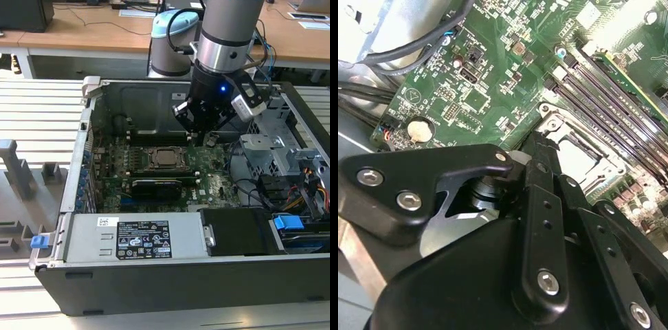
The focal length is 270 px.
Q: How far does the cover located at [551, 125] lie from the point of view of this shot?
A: ~215 millimeters.
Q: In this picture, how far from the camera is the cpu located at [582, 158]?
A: ~229 millimeters.
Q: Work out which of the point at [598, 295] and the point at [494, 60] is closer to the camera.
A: The point at [598, 295].
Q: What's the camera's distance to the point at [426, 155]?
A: ~90 millimeters.
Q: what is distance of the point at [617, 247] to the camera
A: ~84 millimeters.
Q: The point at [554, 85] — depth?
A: ~185 millimeters.
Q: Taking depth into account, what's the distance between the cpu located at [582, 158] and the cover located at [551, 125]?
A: ~42 millimeters.
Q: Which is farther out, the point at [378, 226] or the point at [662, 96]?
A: The point at [662, 96].
